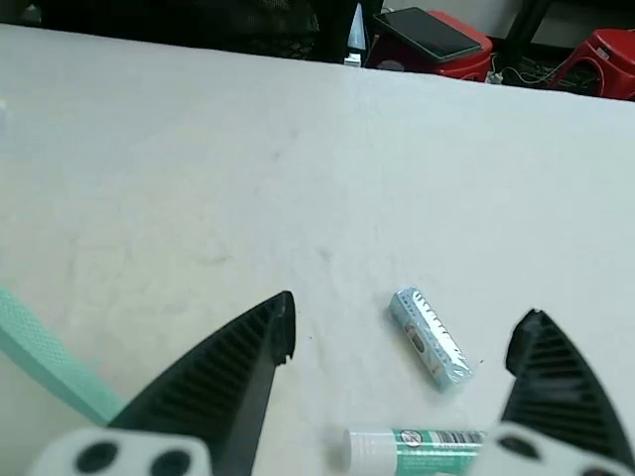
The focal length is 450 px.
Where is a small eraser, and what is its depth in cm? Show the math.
Position in the image: (409, 306)
Edges: (398, 290), (459, 383)
Apparent span = √((459 − 398)² + (383 − 290)²) = 111 px
Actual span ≈ 6.0 cm
Distance from the camera = focal length × actual span ÷ apparent span = 450 × 6.0 ÷ 111 = 24.3 cm
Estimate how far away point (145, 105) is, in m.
0.371
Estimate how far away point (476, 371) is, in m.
0.261
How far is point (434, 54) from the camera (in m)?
1.004
